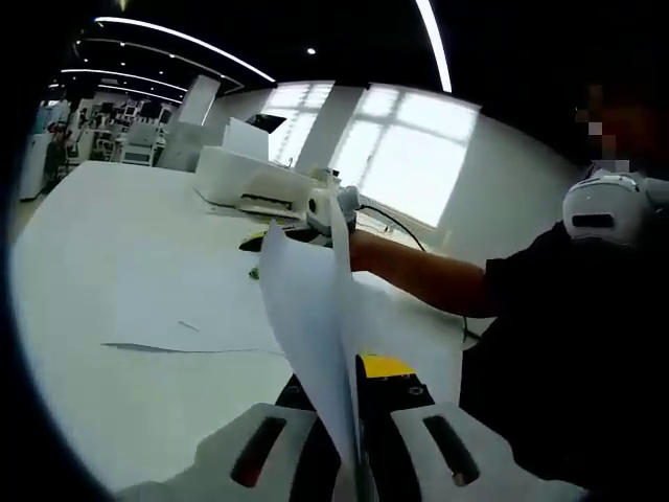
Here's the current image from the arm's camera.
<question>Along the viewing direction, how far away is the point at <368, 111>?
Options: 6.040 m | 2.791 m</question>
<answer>2.791 m</answer>
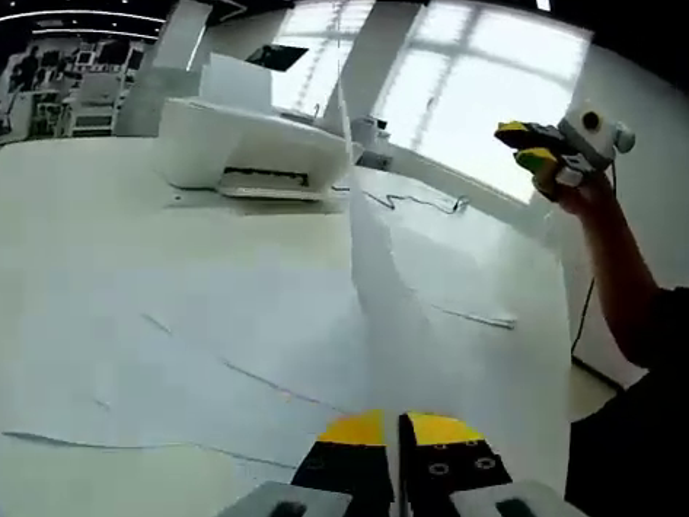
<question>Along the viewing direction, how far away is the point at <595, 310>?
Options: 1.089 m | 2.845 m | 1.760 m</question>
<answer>1.760 m</answer>
